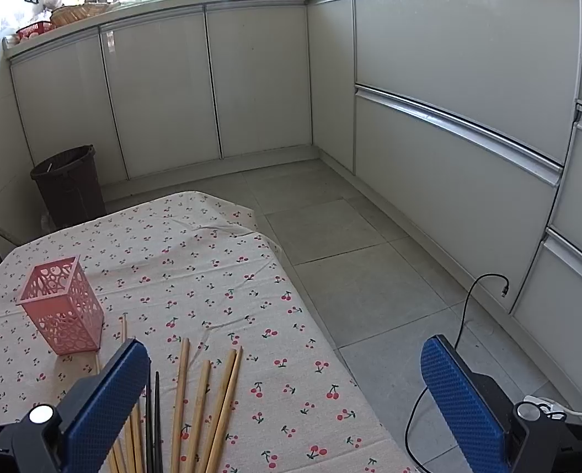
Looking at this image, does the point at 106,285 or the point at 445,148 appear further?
the point at 445,148

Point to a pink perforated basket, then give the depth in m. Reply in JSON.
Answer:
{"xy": [62, 306], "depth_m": 0.313}

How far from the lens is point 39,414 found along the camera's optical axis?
2.25 inches

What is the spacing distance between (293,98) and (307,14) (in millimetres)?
374

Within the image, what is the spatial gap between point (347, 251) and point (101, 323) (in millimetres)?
693

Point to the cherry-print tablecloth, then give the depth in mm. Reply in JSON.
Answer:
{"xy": [291, 413], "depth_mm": 295}

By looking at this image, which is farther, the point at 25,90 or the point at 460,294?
the point at 25,90

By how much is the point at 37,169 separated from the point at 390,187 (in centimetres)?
121.9

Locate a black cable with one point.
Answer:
[464, 308]

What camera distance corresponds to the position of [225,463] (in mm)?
250

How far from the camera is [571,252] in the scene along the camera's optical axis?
0.420 meters

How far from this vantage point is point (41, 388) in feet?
0.985

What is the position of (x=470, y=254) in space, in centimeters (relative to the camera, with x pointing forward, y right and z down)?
(69.1, 40.5, 3.7)

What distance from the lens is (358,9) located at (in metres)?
0.830

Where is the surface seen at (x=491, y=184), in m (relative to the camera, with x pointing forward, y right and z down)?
(0.580, 0.394, -0.104)

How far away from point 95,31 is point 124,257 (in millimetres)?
1000

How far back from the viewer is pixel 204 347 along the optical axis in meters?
0.368

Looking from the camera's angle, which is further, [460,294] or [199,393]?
[460,294]

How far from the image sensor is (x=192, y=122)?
1258 mm

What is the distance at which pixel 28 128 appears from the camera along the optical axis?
3.291 ft
